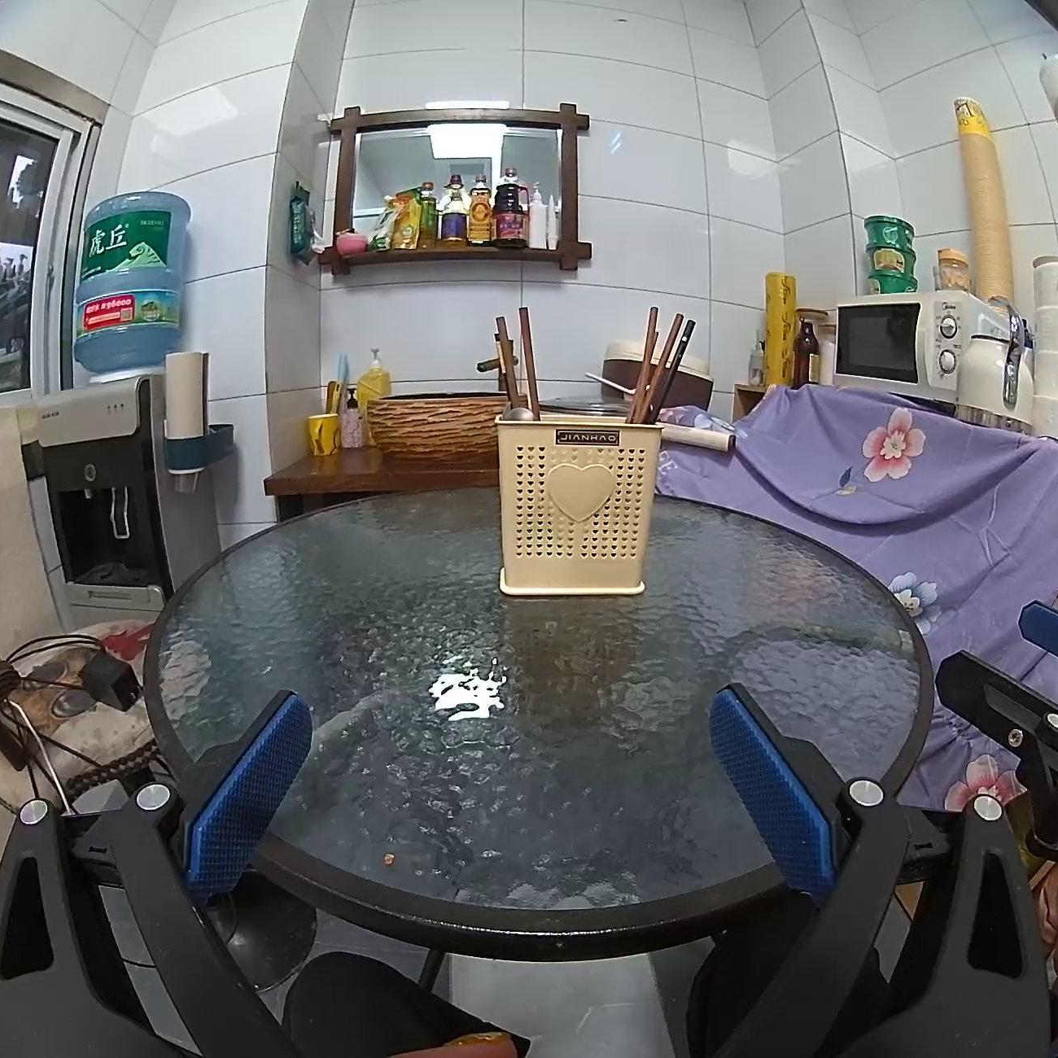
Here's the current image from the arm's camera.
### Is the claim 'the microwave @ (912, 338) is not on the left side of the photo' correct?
yes

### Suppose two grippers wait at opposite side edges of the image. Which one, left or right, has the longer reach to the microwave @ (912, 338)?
left

